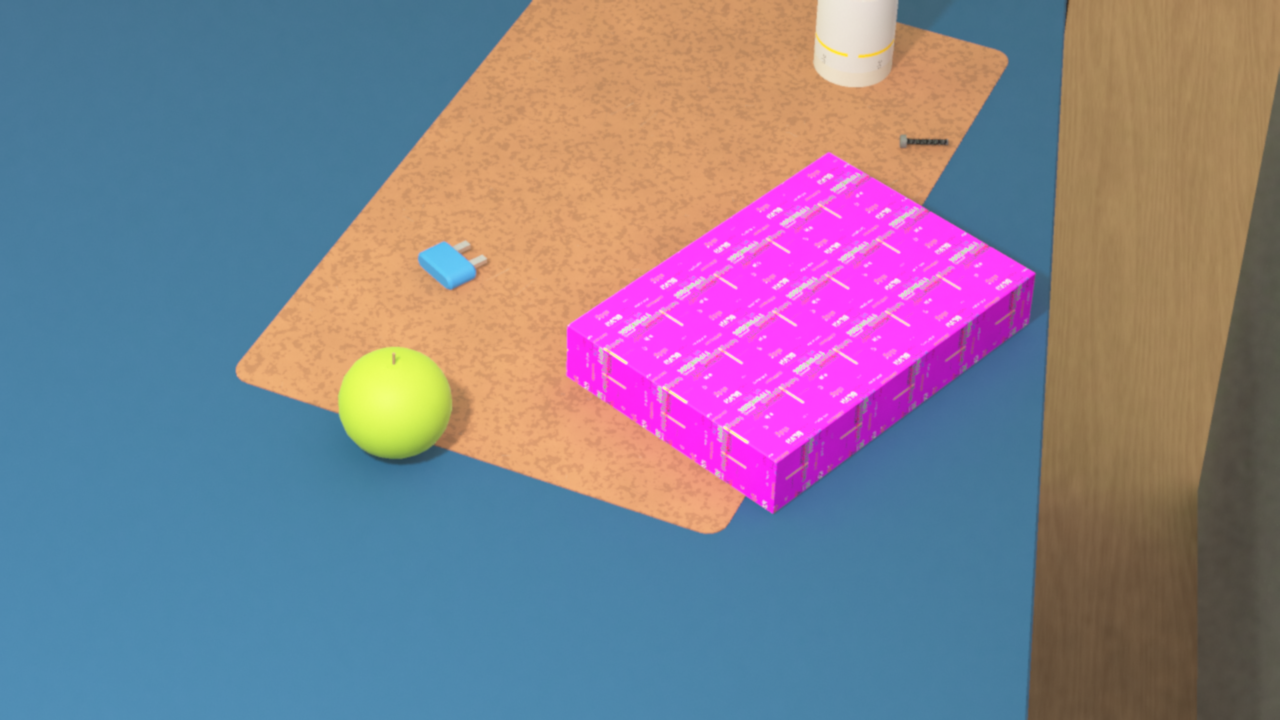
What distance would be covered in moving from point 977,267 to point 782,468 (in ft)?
0.88

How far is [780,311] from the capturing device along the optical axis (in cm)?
249.5

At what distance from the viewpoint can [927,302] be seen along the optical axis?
98.71 inches

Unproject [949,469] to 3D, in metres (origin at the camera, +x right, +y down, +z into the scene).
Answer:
(0.230, 0.081, 2.448)

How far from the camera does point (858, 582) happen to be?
7.738 ft

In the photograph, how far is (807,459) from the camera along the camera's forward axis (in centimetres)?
240.5

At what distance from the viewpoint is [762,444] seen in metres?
2.38

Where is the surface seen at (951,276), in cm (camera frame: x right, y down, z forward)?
(24.0, -6.4, 253.1)

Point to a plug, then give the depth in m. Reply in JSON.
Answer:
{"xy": [450, 264], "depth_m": 2.584}

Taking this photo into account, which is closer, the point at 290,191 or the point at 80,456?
the point at 80,456

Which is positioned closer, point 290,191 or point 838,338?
point 838,338

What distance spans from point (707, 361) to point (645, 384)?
5.0 centimetres

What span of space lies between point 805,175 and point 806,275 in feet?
0.40

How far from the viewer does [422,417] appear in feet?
7.86

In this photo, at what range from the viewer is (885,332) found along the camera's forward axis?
2480 mm

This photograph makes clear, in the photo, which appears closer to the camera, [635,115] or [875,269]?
[875,269]

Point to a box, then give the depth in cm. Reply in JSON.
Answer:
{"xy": [799, 329], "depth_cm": 248.0}

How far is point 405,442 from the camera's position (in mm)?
2399

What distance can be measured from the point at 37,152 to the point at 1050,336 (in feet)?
4.51
